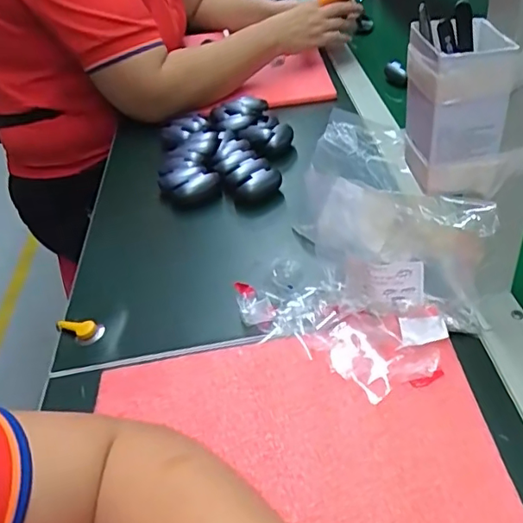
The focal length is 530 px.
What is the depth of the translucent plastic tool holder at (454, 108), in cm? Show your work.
Edge pixels: (474, 18), (460, 193)
Actual size ~ 12.2 cm
Size in pixels = sqrt((474 - 460)**2 + (193 - 18)**2) = 176 px
Distance from the camera = focal length * actual size / size in pixels = 530 * 12.2 / 176 = 36.7 cm
